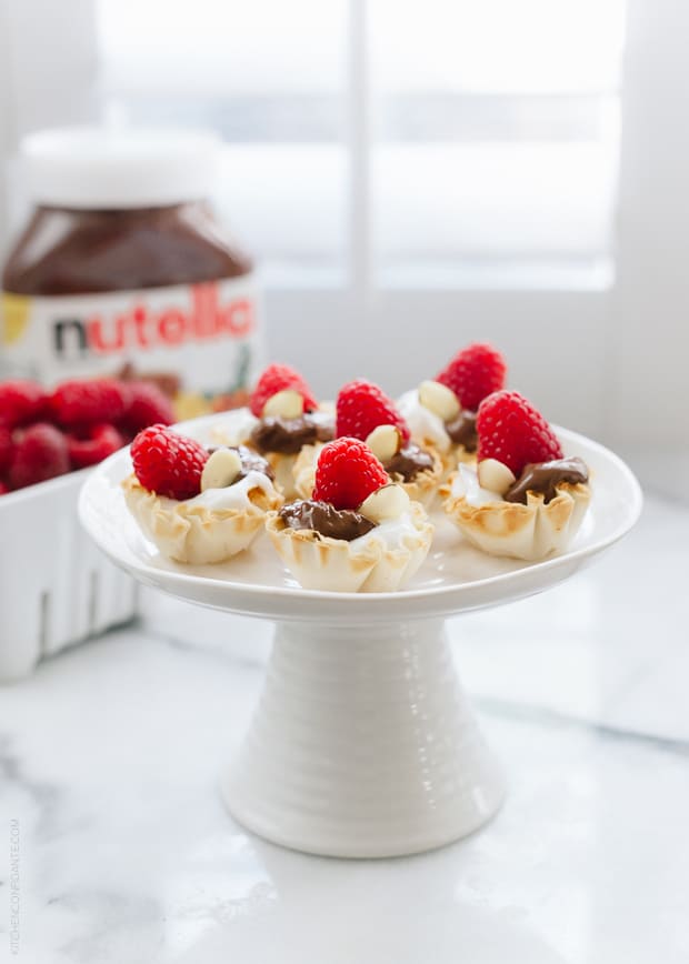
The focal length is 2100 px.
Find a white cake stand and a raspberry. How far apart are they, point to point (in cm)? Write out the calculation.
White cake stand: pixel (360, 673), depth ≈ 61.4 cm
Raspberry: pixel (513, 432), depth ≈ 61.1 cm
Offset across the image ≈ 8.3 cm
Depth offset = 61.4 − 61.1 = 0.3 cm
Distance = √(offset across the image² + depth offset²) = √(8.3² + 0.3²) = 8.3 cm
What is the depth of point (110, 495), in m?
0.646
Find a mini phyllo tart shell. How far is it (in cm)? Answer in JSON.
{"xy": [355, 555], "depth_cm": 57.2}
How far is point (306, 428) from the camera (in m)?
0.650
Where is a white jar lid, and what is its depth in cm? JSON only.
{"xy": [118, 167], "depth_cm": 81.5}
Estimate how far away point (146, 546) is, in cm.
62.1
